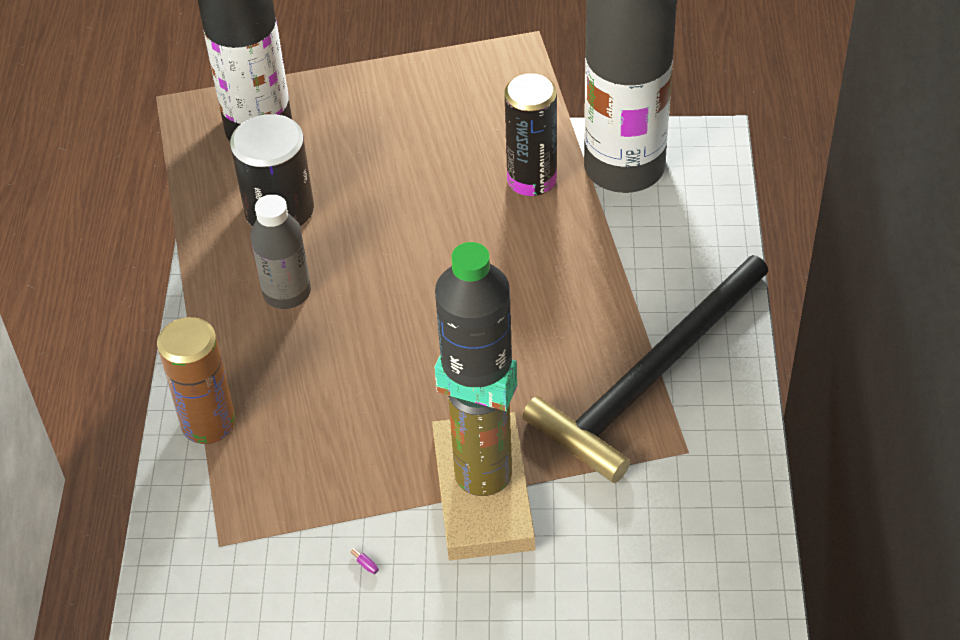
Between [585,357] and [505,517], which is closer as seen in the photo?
[505,517]

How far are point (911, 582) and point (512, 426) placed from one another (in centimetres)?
38.8

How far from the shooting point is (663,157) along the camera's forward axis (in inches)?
72.31

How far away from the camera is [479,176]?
6.123ft

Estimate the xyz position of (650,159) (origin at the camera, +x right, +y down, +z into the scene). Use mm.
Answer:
(178, -168, 1814)

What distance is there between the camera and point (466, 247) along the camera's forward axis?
136.7cm

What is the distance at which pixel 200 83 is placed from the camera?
3.030 meters

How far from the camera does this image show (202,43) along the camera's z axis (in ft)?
10.157

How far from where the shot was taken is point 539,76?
1767 mm

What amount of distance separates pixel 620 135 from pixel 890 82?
0.287 m

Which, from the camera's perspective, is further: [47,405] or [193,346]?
[47,405]

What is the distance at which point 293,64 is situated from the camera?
305.3 centimetres

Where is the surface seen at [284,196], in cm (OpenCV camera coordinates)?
(-20.0, -12.6, 177.8)

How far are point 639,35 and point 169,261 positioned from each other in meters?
1.288

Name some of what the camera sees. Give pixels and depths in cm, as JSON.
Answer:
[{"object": "can", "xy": [480, 446], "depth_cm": 151.4}]

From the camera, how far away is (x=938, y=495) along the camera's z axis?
1.446 m

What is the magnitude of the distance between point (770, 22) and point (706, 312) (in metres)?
1.498

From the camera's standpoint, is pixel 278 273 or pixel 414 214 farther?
pixel 414 214
